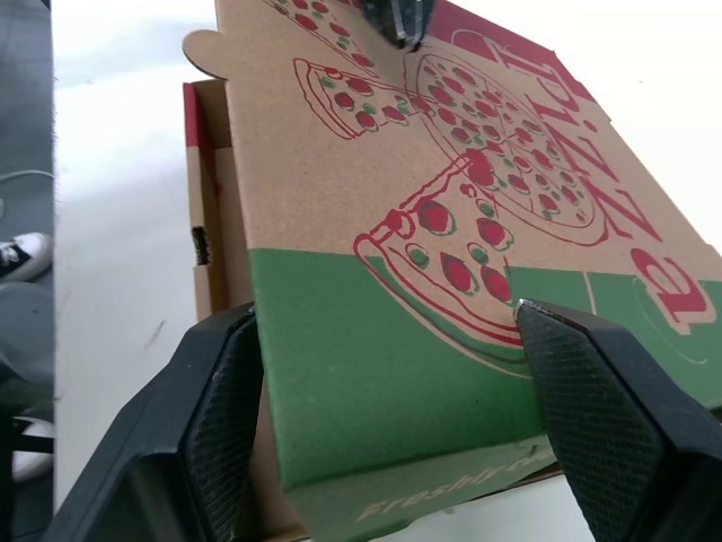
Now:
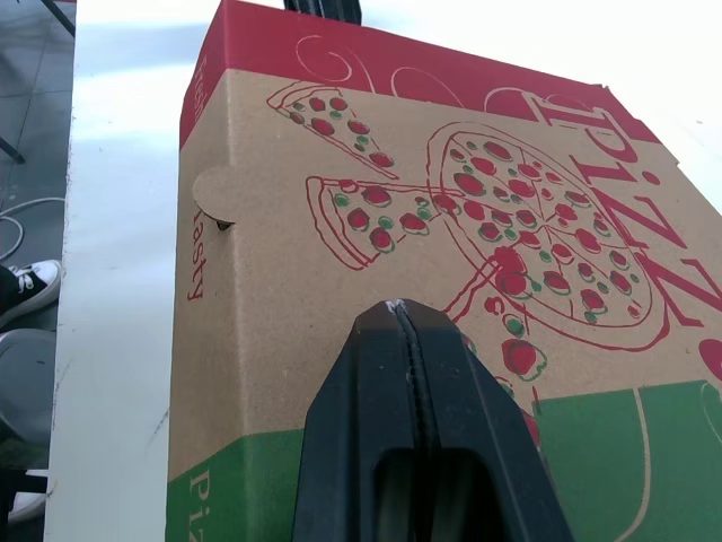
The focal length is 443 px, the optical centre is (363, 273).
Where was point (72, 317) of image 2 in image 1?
[69, 257]
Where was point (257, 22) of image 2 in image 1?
out of view
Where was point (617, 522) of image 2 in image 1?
hidden
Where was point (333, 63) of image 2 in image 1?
out of view
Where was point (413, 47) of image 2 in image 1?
out of view
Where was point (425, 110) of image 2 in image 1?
hidden
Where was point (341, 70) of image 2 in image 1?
out of view
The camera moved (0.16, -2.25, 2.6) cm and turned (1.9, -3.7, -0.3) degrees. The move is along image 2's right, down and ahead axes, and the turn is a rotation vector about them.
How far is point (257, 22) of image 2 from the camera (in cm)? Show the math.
Same point in image 1: out of view, so can't triangulate
Depth by eye ≈ 16.7 cm
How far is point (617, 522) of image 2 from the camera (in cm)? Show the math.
Same point in image 1: hidden, so can't triangulate
Depth by eye ≈ 10.0 cm
